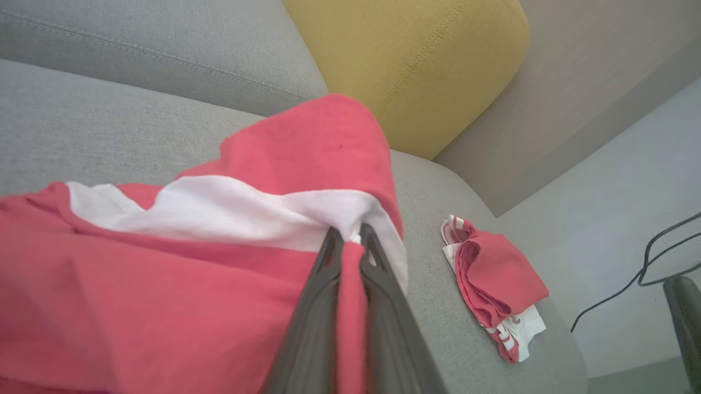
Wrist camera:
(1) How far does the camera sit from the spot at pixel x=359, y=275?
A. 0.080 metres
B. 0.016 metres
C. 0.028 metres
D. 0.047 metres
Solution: A
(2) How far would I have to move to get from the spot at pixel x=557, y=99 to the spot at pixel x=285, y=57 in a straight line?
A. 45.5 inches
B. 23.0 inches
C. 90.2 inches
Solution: B
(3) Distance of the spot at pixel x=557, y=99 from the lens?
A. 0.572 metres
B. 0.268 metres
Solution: A
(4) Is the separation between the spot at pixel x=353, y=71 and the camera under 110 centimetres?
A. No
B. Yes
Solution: B
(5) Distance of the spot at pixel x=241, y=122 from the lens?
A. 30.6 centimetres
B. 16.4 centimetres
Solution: A
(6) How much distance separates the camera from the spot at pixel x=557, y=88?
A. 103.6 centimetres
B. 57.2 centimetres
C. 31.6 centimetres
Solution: B
